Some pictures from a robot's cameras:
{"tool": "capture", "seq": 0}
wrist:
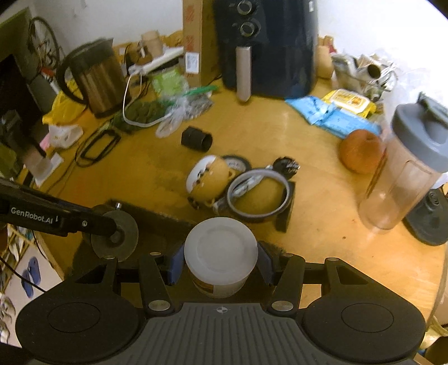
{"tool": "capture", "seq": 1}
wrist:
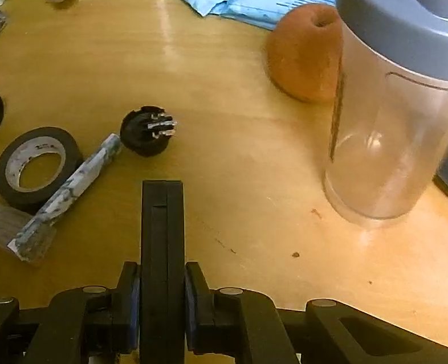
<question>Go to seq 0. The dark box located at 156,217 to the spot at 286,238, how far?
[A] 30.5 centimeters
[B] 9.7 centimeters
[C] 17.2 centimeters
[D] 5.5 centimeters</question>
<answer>C</answer>
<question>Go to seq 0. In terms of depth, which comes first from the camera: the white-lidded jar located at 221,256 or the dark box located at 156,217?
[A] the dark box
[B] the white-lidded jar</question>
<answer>B</answer>
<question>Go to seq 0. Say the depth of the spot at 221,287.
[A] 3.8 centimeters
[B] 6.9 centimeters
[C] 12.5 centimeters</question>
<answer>C</answer>
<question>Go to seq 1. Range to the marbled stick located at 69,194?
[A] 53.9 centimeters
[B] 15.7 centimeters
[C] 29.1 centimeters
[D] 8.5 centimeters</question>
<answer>C</answer>
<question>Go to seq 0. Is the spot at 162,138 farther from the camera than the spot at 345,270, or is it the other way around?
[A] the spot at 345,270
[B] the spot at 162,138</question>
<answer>B</answer>
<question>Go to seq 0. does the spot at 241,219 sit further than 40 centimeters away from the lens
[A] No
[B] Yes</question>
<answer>A</answer>
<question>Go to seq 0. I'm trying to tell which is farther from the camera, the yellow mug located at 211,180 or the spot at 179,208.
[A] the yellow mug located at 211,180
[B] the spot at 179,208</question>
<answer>B</answer>
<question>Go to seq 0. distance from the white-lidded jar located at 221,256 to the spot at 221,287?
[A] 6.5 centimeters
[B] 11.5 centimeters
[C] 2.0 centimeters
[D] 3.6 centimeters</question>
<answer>C</answer>
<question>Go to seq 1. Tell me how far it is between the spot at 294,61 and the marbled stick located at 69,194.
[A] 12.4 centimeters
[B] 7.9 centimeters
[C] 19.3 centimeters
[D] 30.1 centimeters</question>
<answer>C</answer>
